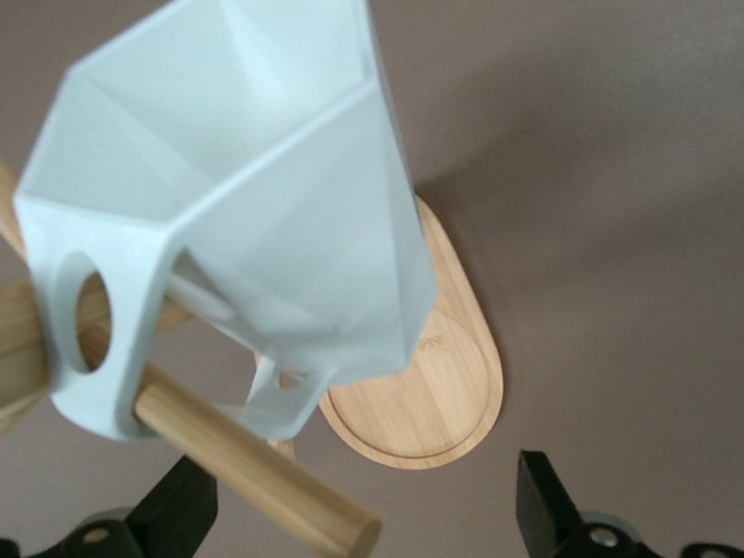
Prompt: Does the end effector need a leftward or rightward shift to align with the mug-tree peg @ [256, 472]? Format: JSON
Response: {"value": "left"}

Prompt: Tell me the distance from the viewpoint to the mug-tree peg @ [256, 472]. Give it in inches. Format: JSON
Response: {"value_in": 3.4}

